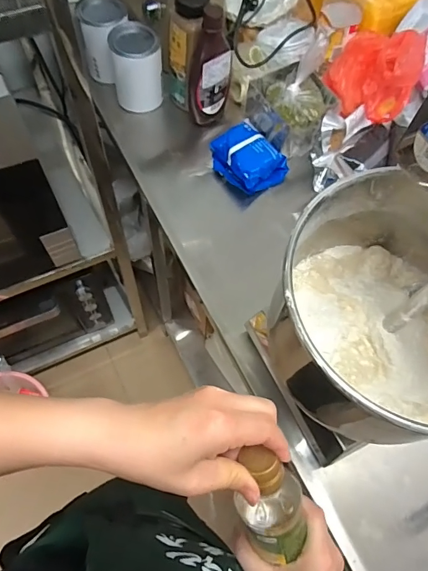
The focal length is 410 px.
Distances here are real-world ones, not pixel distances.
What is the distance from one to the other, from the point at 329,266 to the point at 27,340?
997 mm

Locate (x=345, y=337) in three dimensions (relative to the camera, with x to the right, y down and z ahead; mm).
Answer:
(172, 70, 539)

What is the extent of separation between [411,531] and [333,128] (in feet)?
2.276

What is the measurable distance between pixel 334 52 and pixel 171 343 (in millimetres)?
1040

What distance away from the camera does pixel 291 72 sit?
2.784ft

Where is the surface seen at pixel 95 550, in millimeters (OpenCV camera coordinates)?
(-86, 191, 279)

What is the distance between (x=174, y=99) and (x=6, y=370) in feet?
2.897

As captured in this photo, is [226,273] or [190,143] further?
[190,143]

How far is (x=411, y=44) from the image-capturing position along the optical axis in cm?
73.7

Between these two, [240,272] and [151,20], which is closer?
[240,272]

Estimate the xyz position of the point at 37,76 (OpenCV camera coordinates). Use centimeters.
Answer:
(-49.3, -57.9, 121.9)

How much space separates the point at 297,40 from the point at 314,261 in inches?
21.42

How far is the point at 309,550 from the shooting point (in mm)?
336

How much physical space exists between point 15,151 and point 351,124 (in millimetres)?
594

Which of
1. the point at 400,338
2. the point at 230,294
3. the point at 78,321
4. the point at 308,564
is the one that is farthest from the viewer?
the point at 78,321

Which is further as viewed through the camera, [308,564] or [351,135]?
[351,135]

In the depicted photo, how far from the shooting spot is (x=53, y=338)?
1.291 metres

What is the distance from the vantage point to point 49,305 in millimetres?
1120

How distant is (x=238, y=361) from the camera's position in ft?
2.273

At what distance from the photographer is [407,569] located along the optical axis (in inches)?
21.78

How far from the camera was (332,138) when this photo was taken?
812 millimetres

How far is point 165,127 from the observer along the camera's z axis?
95.7 centimetres

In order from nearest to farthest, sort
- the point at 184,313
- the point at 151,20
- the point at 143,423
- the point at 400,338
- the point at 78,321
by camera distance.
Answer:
the point at 143,423 < the point at 400,338 < the point at 151,20 < the point at 78,321 < the point at 184,313
